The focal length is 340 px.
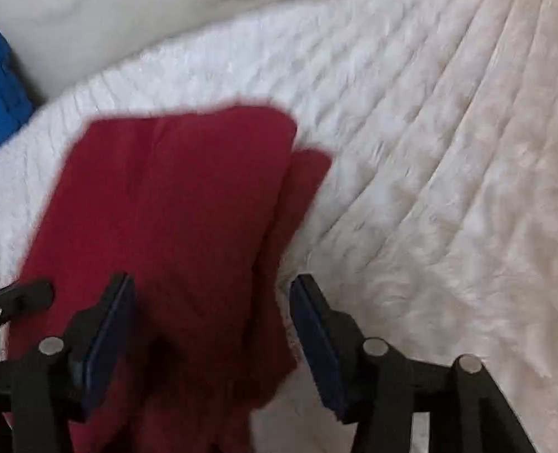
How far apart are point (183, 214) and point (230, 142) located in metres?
0.047

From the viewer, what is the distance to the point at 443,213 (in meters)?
0.180

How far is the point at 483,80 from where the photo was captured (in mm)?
209

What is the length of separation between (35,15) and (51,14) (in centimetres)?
4.5

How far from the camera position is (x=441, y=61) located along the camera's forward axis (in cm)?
23.3

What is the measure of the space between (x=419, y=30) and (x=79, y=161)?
324 millimetres

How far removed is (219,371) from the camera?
13.7cm

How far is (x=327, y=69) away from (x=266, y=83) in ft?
0.196

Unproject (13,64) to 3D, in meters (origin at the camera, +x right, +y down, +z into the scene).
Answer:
(-0.562, -0.348, 0.502)

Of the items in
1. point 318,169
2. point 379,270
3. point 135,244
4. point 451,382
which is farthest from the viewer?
point 318,169

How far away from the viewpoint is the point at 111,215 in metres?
0.200

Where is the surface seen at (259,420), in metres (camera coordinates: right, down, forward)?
(-0.005, 0.102, 0.157)

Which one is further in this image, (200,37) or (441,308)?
(200,37)

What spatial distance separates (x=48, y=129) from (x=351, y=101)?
48.6 cm

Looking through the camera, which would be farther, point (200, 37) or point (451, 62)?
point (200, 37)

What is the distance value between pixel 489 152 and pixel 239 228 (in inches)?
6.46

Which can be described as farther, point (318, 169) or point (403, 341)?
point (318, 169)

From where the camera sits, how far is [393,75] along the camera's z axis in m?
0.244

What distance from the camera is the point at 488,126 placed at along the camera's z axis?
19.2 cm

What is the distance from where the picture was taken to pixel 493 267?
0.506ft

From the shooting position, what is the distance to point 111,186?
211mm

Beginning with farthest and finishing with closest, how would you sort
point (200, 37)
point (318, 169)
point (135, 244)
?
point (200, 37)
point (318, 169)
point (135, 244)

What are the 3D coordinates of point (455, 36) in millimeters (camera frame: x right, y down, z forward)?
(169, -159, 241)
